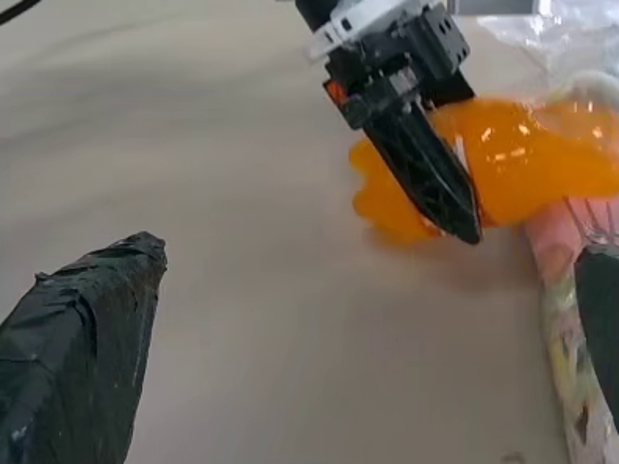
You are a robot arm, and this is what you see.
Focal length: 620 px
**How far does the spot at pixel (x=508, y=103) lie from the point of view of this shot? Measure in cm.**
25.6 cm

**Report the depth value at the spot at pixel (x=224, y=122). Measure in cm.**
34.5 cm

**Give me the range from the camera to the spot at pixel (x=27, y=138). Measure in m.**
0.321 m

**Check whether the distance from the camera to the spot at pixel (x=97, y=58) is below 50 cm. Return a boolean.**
true

